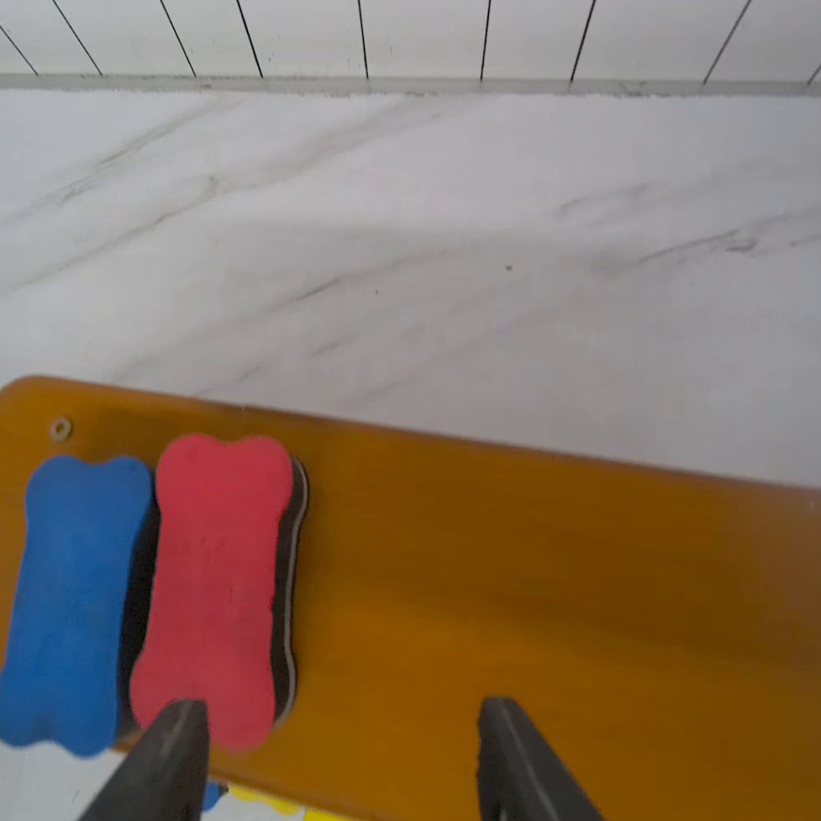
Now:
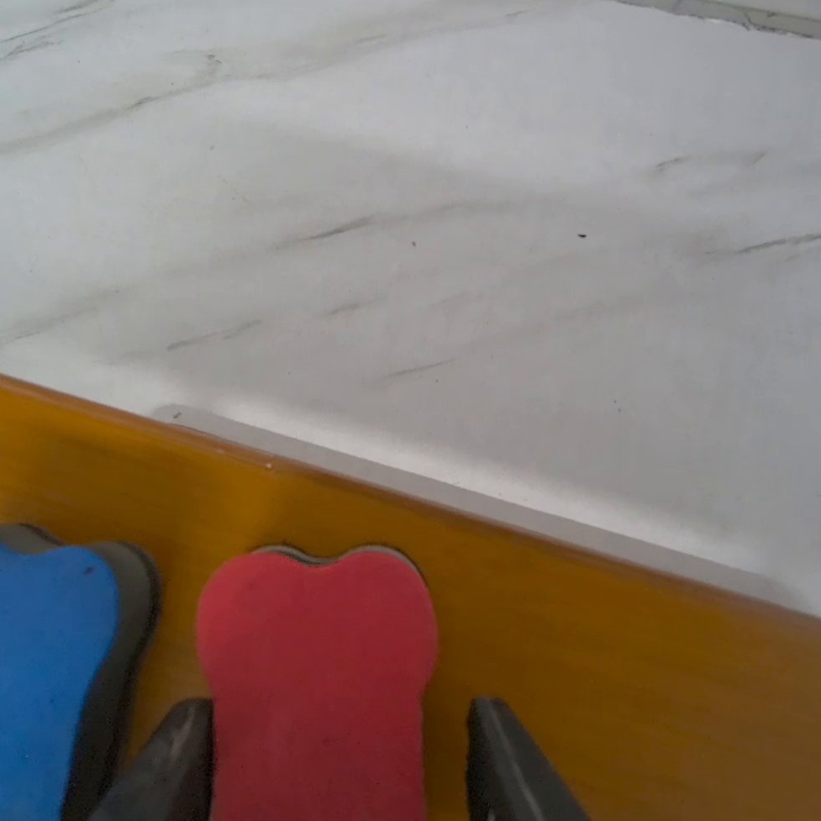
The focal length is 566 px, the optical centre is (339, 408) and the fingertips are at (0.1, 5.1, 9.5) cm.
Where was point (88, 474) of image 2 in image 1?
[133, 432]
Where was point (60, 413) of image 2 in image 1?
[112, 398]
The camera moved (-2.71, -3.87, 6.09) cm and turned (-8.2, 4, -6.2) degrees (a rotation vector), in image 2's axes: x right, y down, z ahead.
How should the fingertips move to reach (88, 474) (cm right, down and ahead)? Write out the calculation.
Same point in image 1: (133, 432)
Lens distortion: small
Corrected for the turn = (133, 432) rotated by (8.2, -4, 6.2) degrees = (88, 325)
Disparity in y = 325 − 474 = -149 px
Pixels from centre = 325 − 408 = -83 px
Depth = (focal length × move down − pixels from centre × move ahead) / disparity = (566 × (-3.87) − (-83) × 6.09) / (-149) = (-2190.42 − (-505.47)) / (-149) = -1684.95 / (-149) = 11.3 cm
Right of the camera = (x − centre x) × depth / focal length = (88 − 339) × 11.3 / 566 = -5.0 cm
Down from the camera = (y − centre y) × depth / focal length = (474 − 408) × 11.3 / 566 = 1.3 cm
From the fingertips = (right, down, depth) − fingertips = (-5.0, 1.3, 11.3) − (0.1, 5.1, 9.5) = (-5.1, -3.8, 1.8) cm
Would closing now pinch that exact spot? no
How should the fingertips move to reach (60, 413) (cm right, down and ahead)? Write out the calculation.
Same point in image 1: (112, 398)
Lens distortion: small
Corrected for the turn = (112, 398) rotated by (8.2, -4, 6.2) degrees = (68, 287)
Disparity in y = 287 − 413 = -126 px
Pixels from centre = 287 − 408 = -121 px
Depth = (focal length × move down − pixels from centre × move ahead) / disparity = (566 × (-3.87) − (-121) × 6.09) / (-126) = (-2190.42 − (-736.89)) / (-126) = -1453.53 / (-126) = 11.5 cm
Right of the camera = (x − centre x) × depth / focal length = (60 − 339) × 11.5 / 566 = -5.7 cm
Down from the camera = (y − centre y) × depth / focal length = (413 − 408) × 11.5 / 566 = 0.1 cm
From the fingertips = (right, down, depth) − fingertips = (-5.7, 0.1, 11.5) − (0.1, 5.1, 9.5) = (-5.8, -5.0, 2.0) cm
Would closing now pinch that exact spot? no
